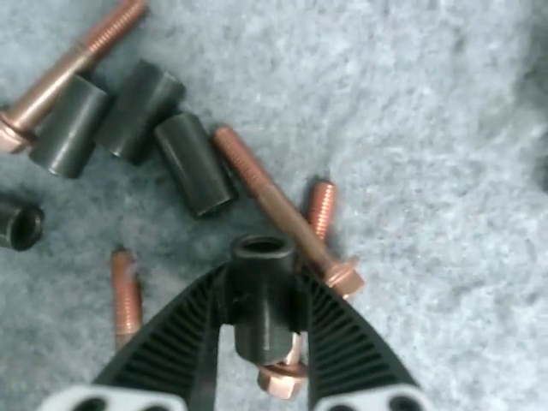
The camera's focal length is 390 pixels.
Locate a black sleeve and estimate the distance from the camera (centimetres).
column 261, row 294, 10.9 cm
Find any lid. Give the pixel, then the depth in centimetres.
This photo doesn't show any lid.
